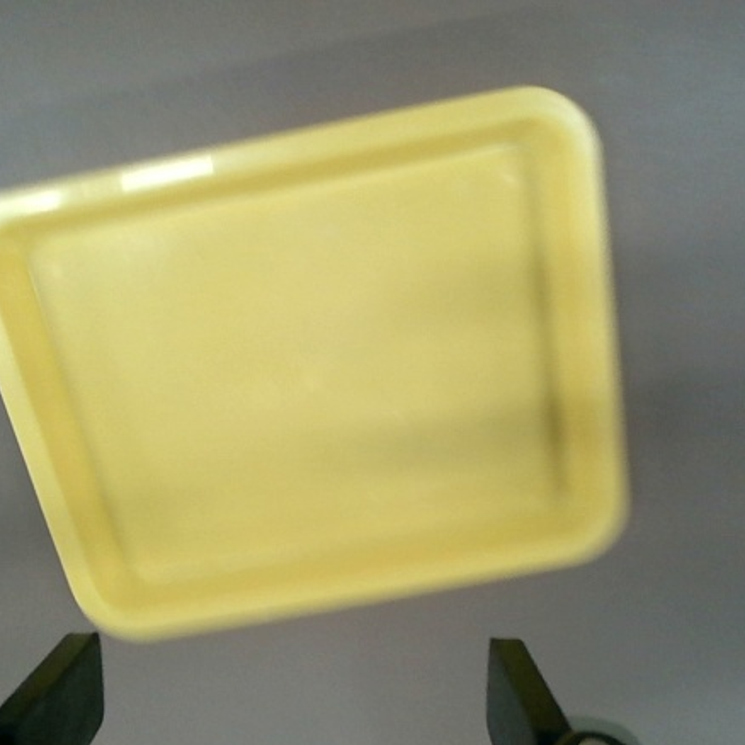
Operator: How far into the scene is the yellow tray, counting from the camera?
1. 25.1 cm
2. 38.4 cm
Robot: 2
Operator: Tell me the width of the yellow tray in the real world.
1. 18.2 cm
2. 33.6 cm
Robot: 2
